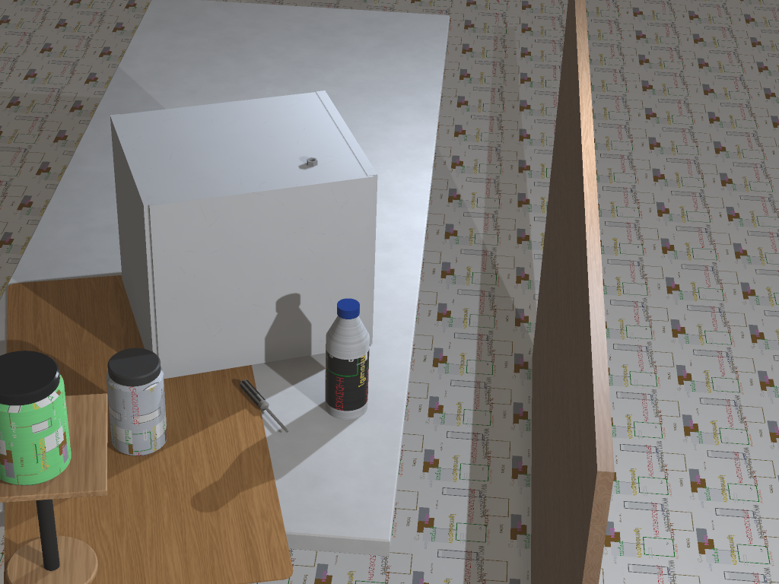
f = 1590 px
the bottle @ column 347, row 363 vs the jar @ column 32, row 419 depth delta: 0.43 metres
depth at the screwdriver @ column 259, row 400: 2.15 metres
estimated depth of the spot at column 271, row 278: 2.17 metres
